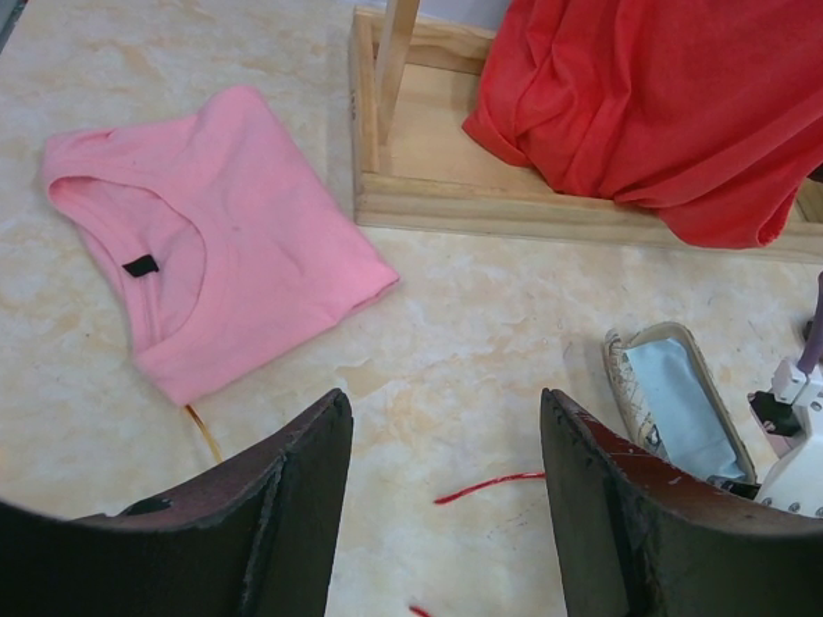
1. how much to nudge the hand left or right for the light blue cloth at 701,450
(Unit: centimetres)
Probably 20.8 centimetres to the right.
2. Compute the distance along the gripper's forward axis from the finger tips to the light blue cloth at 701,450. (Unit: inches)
5.2 inches more.
